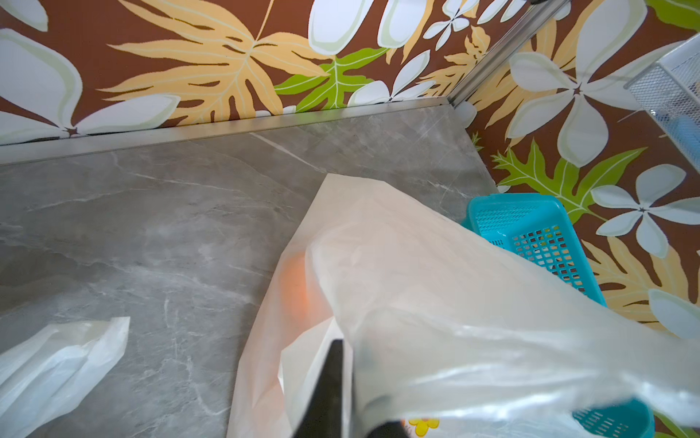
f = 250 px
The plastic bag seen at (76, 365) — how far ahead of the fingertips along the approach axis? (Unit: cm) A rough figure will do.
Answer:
2 cm
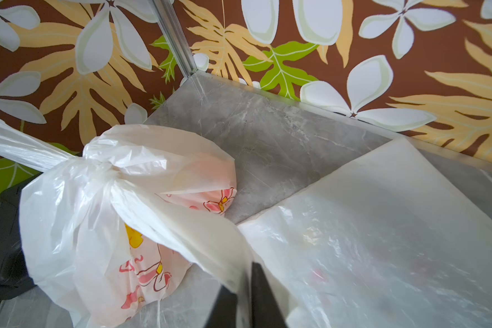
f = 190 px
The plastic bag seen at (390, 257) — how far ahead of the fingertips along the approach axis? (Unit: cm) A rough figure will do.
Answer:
10 cm
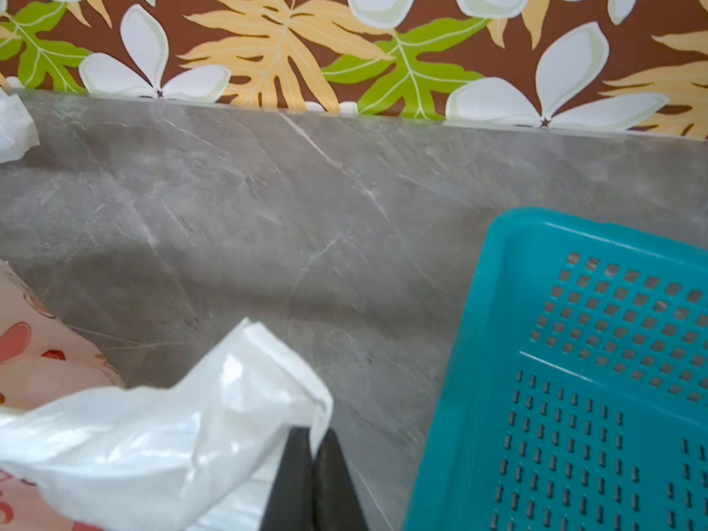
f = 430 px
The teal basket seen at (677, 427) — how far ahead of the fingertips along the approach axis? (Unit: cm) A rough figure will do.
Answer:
13 cm
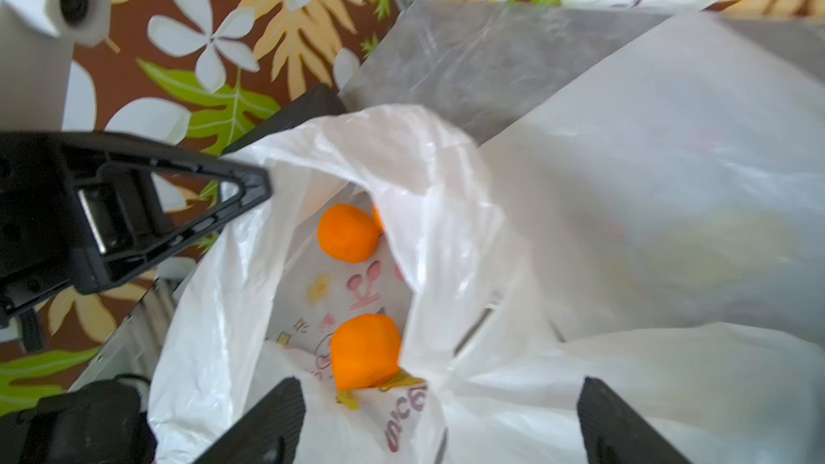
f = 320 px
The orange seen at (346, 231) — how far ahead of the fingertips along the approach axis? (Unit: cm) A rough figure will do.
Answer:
26 cm
